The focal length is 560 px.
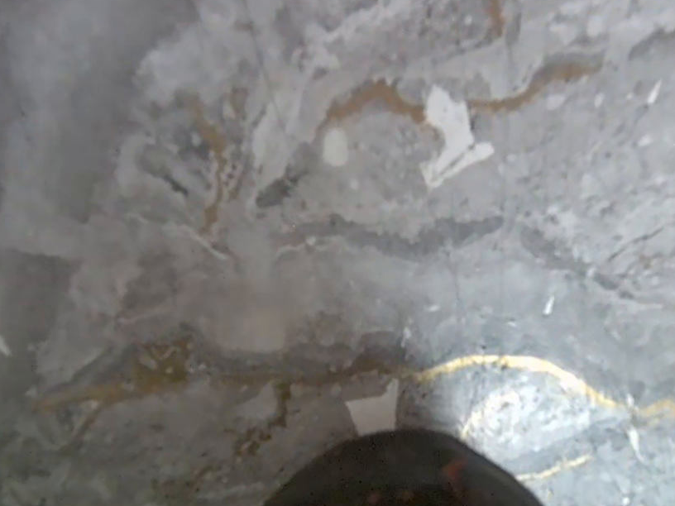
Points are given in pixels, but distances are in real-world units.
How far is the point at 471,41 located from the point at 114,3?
52 millimetres

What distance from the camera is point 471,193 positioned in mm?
94

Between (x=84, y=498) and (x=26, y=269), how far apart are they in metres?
0.037

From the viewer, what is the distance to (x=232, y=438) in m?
0.096

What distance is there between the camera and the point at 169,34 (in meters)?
0.087

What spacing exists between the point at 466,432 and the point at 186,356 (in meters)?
0.052

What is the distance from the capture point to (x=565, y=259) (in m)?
0.097

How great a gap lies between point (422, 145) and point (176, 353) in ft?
0.167

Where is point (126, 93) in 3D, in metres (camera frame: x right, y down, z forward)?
(-0.029, -0.021, 0.088)

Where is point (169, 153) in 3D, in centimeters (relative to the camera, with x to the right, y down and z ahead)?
(-2.4, -1.3, 8.9)

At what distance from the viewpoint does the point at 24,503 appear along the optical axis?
9.4cm

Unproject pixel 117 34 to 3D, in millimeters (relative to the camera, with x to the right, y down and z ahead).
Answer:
(-30, -28, 87)

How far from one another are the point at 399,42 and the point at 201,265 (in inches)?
1.76

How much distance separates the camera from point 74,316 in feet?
0.299

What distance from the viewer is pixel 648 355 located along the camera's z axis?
102mm

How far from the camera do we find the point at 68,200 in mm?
89

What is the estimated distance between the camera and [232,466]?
0.097 metres

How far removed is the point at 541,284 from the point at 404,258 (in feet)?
0.085
